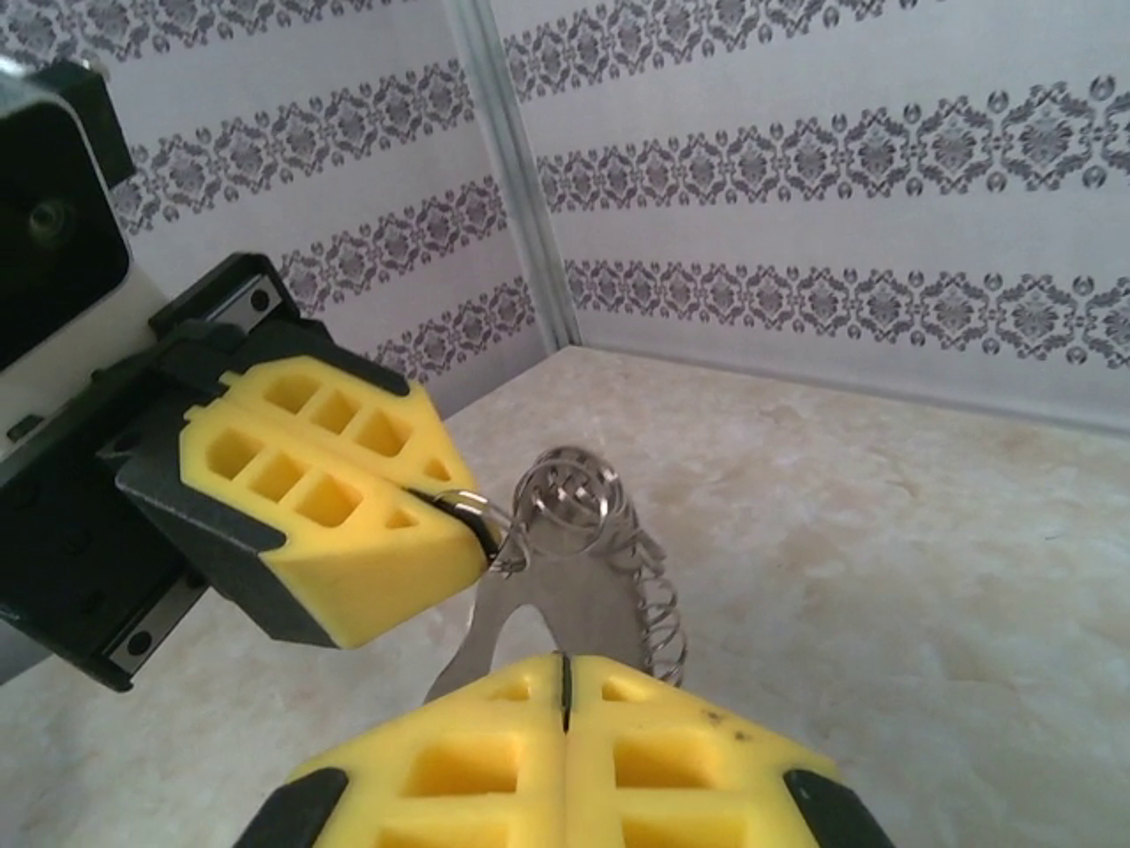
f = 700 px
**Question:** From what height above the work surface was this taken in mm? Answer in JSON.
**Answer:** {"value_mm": 334}

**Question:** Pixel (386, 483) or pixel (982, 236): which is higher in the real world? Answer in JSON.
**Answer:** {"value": "pixel (386, 483)"}

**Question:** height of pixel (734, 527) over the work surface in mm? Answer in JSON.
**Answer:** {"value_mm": 0}

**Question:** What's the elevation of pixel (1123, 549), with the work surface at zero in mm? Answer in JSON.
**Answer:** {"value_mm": 0}

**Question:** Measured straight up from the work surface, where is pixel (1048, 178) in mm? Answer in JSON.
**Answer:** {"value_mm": 176}

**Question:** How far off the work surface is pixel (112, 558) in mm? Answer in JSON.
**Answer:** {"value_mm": 265}

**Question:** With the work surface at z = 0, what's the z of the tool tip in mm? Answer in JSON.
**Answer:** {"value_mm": 261}

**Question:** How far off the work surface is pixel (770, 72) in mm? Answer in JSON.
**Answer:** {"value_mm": 279}

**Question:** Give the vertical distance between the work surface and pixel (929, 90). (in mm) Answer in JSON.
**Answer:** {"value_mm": 245}

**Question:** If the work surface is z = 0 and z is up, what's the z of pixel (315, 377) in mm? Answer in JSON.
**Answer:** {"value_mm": 288}

